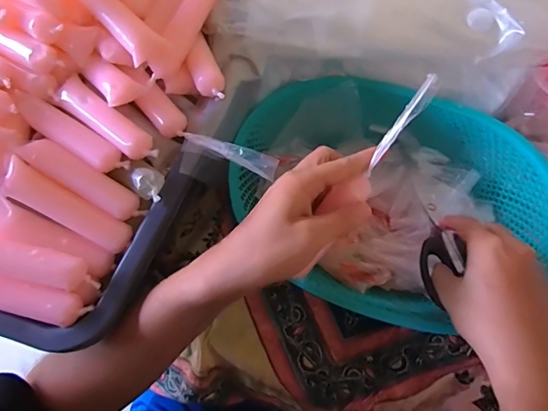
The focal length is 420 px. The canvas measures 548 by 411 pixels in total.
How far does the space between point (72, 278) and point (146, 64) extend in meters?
0.19

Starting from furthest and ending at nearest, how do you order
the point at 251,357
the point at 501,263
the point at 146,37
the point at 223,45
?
the point at 251,357, the point at 223,45, the point at 146,37, the point at 501,263

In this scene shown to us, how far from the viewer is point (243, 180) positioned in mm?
418

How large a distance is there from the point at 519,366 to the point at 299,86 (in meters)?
0.30

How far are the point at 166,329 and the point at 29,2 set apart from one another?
11.57 inches

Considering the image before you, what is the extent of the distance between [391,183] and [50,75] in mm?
352

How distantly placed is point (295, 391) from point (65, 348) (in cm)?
23.1

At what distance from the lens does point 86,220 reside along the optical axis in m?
0.37

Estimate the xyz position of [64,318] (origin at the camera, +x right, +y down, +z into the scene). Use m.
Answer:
(-0.157, 0.084, 0.320)

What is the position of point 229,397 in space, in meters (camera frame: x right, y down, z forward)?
(-0.053, 0.227, 0.507)

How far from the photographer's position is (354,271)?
0.43m

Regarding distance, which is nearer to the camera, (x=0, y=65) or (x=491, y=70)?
(x=0, y=65)

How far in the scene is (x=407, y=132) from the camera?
1.530 feet

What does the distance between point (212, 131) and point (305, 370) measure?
0.26m

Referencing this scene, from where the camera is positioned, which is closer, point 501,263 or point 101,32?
point 501,263

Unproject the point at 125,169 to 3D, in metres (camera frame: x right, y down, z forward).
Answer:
(-0.125, -0.030, 0.355)

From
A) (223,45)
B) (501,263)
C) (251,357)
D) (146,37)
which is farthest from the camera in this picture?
(251,357)

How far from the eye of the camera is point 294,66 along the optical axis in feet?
1.39

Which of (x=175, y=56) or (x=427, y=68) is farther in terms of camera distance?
(x=427, y=68)

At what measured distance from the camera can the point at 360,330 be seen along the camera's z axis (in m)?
0.45

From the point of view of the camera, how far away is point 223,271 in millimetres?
298

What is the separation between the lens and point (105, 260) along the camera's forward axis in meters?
0.35

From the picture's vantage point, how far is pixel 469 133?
446mm
